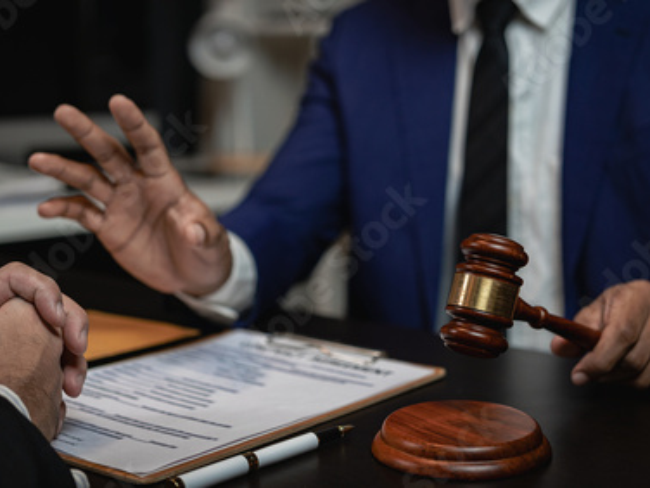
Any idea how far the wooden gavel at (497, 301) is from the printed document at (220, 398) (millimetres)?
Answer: 200mm
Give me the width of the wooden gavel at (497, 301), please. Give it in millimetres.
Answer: 70mm
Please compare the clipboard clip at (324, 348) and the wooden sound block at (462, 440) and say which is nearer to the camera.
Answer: the wooden sound block
